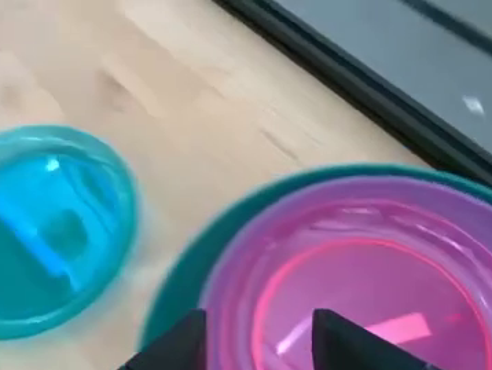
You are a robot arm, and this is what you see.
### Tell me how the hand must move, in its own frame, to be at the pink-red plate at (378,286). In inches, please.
right: 3.0 in, then down: 1.8 in, then forward: 4.8 in

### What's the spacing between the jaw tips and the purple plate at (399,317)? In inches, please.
5.9 in

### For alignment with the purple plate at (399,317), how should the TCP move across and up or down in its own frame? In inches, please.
right: 3.3 in, then down: 2.3 in

